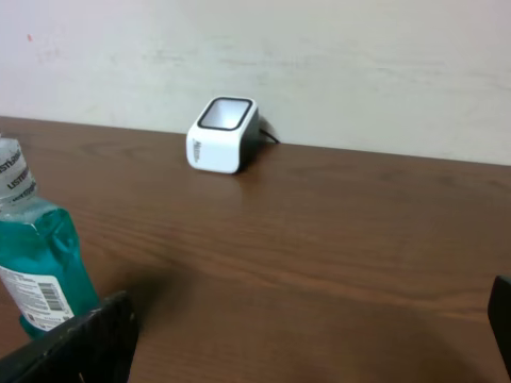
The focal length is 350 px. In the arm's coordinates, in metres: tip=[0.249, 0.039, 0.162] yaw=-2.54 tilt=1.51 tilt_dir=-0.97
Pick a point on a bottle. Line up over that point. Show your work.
Bottle: at (20, 228)
Where the gripper would land: below the image
Offset right in the image ~ -0.163 m
Offset up in the image ~ 0.095 m
Image right, in the arm's axes = (cos(yaw), sin(yaw)) = (cos(-2.54), sin(-2.54)) = (-0.824, -0.566)
Image up, in the arm's axes = (-sin(yaw), cos(yaw)) = (0.566, -0.824)
Move = offset right * image right + offset up * image up = -0.163 * (-0.824, -0.566) + 0.095 * (0.566, -0.824) = (0.188, 0.014) m
New position = tip + move = (0.249, 0.039) + (0.188, 0.014) = (0.437, 0.053) m
Length of the move = sqrt(0.188**2 + 0.014**2) = 0.189 m
Already lined up (within 0.02 m)? 0.189 >= 0.02, so no
